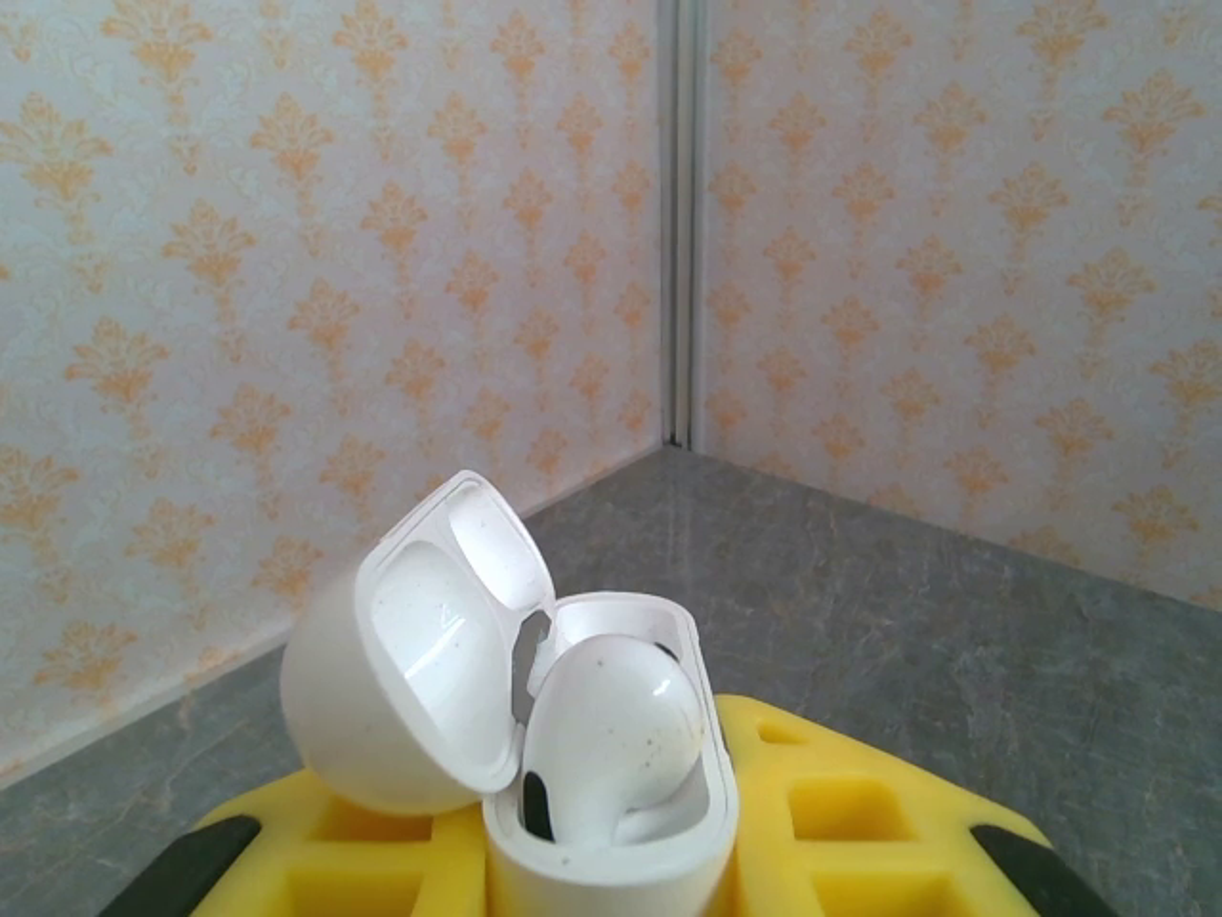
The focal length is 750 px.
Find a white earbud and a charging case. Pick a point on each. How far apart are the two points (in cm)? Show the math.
White earbud: pixel (617, 721), depth ≈ 6.1 cm
Charging case: pixel (413, 663), depth ≈ 5.8 cm
Gap across the image ≈ 1.7 cm
Depth gap = 6.1 - 5.8 = 0.3 cm
Total distance = √(gap across the image² + depth gap²) = √(1.7² + 0.3²) = 1.7 cm
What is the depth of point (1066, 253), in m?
0.602
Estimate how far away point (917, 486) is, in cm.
75.4
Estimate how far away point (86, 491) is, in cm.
47.4
